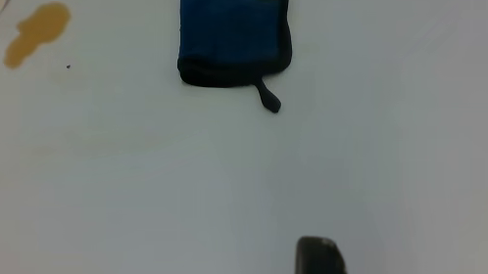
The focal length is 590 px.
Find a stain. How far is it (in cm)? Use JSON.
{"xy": [45, 24], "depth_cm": 62.6}
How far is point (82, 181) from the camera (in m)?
0.526
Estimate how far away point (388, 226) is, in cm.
49.1
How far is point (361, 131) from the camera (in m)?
0.539
